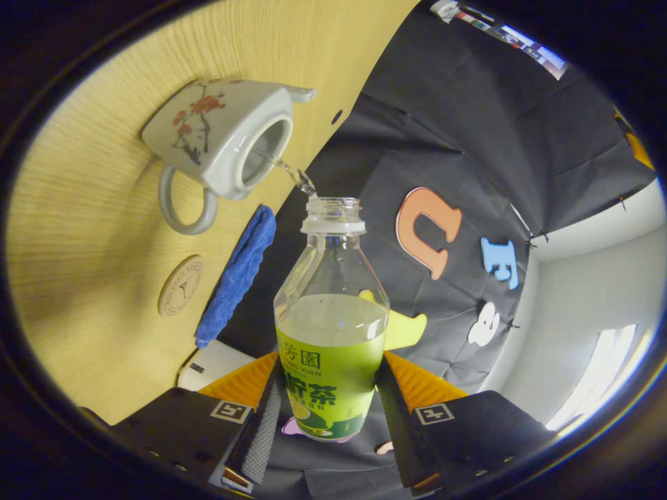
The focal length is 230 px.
What is the distance between the camera and the grey teapot near (201, 132) (inches)? Roughly is fine. Format: JSON

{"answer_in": 3}

Which is nearer to us in this shot, pixel (481, 371) or pixel (317, 260)? Format: JSON

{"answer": "pixel (317, 260)"}

How far is pixel (394, 168) from me, looking through this camera (inches)? Roughly is fine. Format: JSON

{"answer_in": 30}

delta depth pixel (501, 144) vs the round coaster near (180, 285) (inches)? Roughly is fine. Format: JSON

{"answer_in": 14}

Give me the direct distance from pixel (394, 168) to the grey teapot near (201, 132). Answer in inches. Roughly is fine. Format: JSON

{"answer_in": 32}

Which is nearer to us in this shot, pixel (206, 255) or pixel (232, 319)? Format: JSON

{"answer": "pixel (206, 255)"}

What is the distance between the camera and pixel (479, 380) (inches)? Roughly is fine. Format: JSON

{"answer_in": 33}

Kindly provide the distance between the round coaster near (180, 285) and pixel (481, 371). Answer in inches. Roughly is fine. Format: JSON

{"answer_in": 54}

